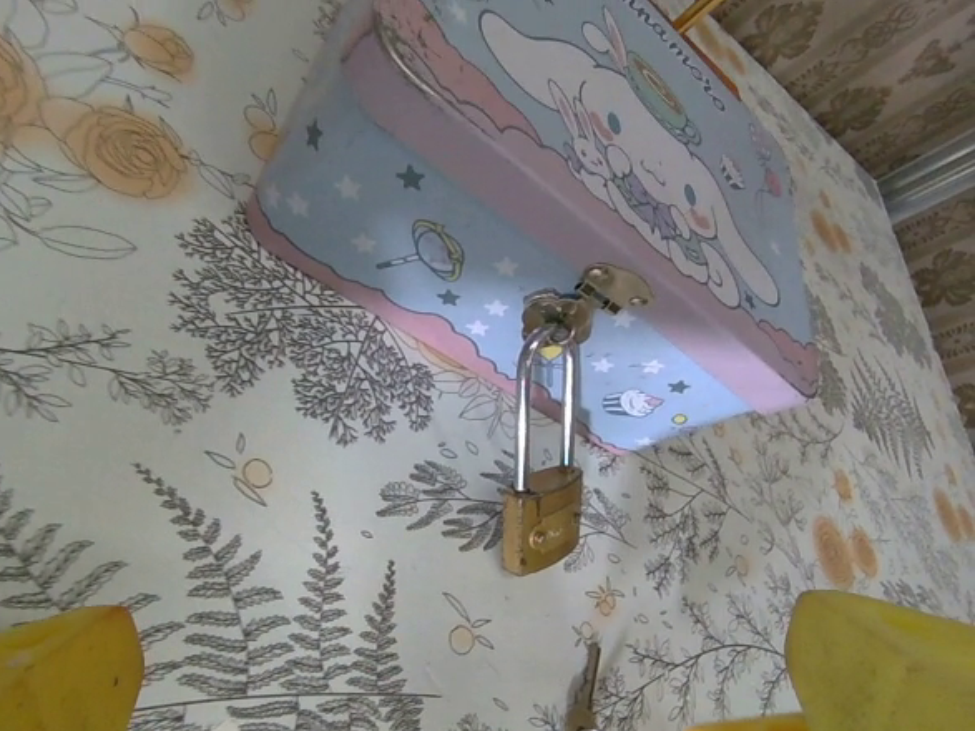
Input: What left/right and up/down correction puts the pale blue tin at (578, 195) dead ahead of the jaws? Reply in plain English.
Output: It needs 2.9 cm right and 4.8 cm up.
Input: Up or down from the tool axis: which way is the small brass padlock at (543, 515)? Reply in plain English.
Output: To aim directly at the small brass padlock at (543, 515), the end effector must shift, in its own frame, down.
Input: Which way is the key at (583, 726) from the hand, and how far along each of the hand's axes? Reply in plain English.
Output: Head 3.9 cm right, 10.4 cm down and 6.2 cm forward.
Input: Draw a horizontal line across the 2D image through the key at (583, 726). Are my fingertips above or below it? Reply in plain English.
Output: The fingertips appear above the key at (583, 726) in the 2D image.
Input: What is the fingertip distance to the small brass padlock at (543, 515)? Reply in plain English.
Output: Looks like 9.9 cm.
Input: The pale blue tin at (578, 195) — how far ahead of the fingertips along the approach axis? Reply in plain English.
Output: Roughly 8.9 cm.
